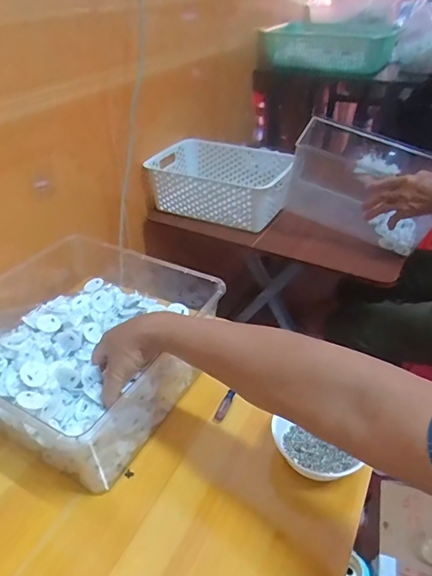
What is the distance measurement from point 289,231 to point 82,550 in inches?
24.98

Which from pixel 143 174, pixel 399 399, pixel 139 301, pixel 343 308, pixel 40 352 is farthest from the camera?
pixel 343 308

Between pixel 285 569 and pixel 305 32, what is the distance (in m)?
1.28

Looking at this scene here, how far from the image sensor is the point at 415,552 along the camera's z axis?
67.9cm

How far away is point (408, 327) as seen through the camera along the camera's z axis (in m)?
1.00

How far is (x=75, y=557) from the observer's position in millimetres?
464

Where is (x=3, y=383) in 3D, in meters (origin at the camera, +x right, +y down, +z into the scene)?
(-0.262, 0.118, 0.529)

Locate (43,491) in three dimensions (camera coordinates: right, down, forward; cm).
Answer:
(-20.4, 24.1, 50.7)

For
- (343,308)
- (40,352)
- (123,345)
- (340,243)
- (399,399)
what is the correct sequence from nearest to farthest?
(399,399), (123,345), (40,352), (340,243), (343,308)

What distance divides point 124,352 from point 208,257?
0.67 metres

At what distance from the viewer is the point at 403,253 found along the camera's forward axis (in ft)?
2.77

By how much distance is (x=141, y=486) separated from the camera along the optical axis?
20.43 inches

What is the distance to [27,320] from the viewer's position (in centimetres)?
61.4

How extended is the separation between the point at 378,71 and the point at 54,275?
1064 mm

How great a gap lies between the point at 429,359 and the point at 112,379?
0.85 metres

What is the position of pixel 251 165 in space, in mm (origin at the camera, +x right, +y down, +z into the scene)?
(84, -294, 1020)

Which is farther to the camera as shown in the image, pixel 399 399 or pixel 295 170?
pixel 295 170

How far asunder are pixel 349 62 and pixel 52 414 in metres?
1.19

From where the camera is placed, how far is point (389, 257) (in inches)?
33.09

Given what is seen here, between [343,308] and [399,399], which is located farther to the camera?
[343,308]

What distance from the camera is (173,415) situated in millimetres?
596

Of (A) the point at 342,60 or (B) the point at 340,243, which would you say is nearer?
(B) the point at 340,243

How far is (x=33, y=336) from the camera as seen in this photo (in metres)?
0.60
